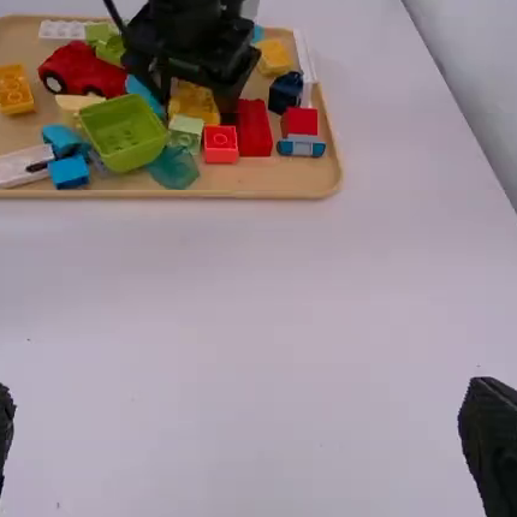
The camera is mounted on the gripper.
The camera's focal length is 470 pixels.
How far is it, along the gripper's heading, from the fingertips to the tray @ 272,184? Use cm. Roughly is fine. 37 centimeters more.
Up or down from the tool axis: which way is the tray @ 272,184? It's down.
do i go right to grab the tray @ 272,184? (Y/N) Y
